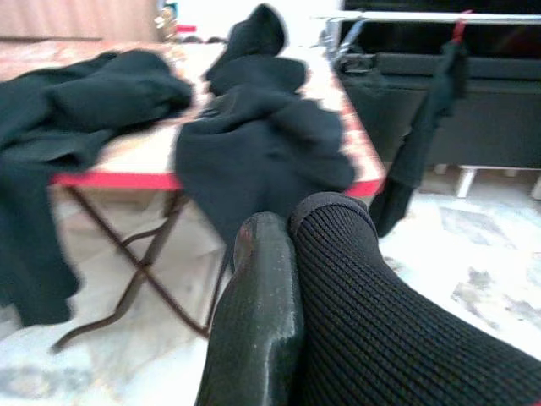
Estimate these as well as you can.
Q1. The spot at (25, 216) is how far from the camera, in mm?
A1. 348 millimeters

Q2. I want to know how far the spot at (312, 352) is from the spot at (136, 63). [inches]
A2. 17.9 inches

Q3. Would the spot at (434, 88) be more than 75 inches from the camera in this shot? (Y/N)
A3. N

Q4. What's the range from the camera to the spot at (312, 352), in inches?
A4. 2.4 inches

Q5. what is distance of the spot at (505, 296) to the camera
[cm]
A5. 110.9 centimeters

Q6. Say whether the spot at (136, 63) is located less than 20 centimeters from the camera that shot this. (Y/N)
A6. N

